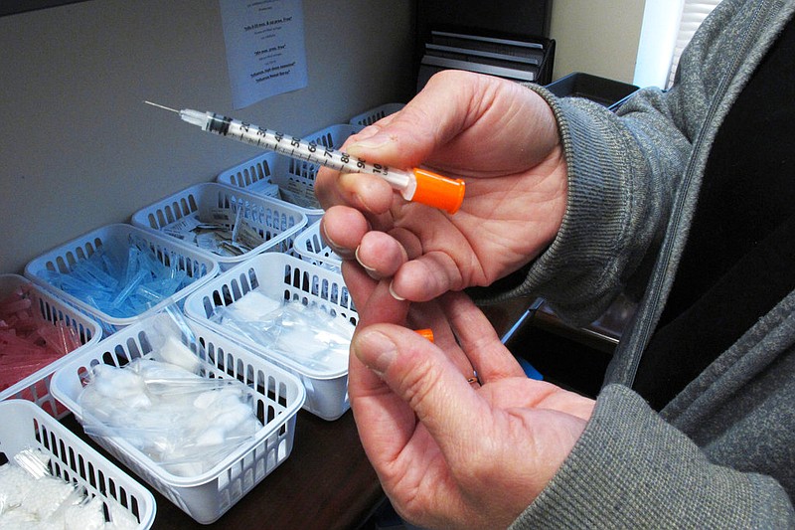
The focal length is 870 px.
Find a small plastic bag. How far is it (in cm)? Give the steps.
Position in the image: (170, 404)
Edges: (86, 378), (255, 432)
Size in pixels = sqrt((255 - 86)^2 + (432 - 378)^2) = 177 px
Actual size: about 15.6 cm
Distance = focal length * actual size / size in pixels = 870 * 15.6 / 177 = 76.7 cm
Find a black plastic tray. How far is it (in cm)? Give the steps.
Position in the image: (592, 88)
Edges: (547, 85), (633, 92)
Size in pixels = sqrt((633 - 547)^2 + (92 - 85)^2) = 86 px
Actual size: about 12.9 cm
Distance = focal length * actual size / size in pixels = 870 * 12.9 / 86 = 130.5 cm
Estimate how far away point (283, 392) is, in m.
0.798
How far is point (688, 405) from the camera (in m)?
0.621
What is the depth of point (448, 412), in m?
0.568
